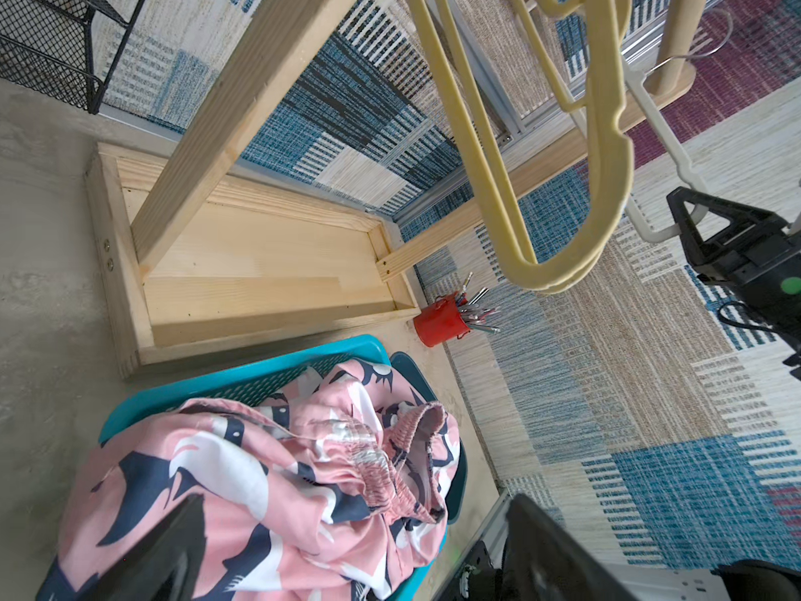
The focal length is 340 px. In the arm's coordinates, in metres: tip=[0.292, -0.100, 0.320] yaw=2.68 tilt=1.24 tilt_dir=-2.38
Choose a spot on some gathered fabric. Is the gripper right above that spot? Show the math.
Gathered fabric: pixel (319, 472)
Spot straight below the gripper: (98, 530)
Error right in the image ≈ 0.088 m
Error up in the image ≈ 0.029 m
Image right, in the arm's axes = (cos(yaw), sin(yaw)) = (cos(2.68), sin(2.68)) = (-0.895, 0.445)
Image up, in the arm's axes = (-sin(yaw), cos(yaw)) = (-0.445, -0.895)
Move = error right × image right + error up × image up = 0.088 × (-0.895, 0.445) + 0.029 × (-0.445, -0.895) = (-0.092, 0.013) m
Goal = tip + move = (0.292, -0.100) + (-0.092, 0.013) = (0.200, -0.087) m
Distance to move = √((-0.092)² + 0.013²) = 0.093 m
Lined up (within 0.02 m)? 0.093 ≥ 0.02, so no
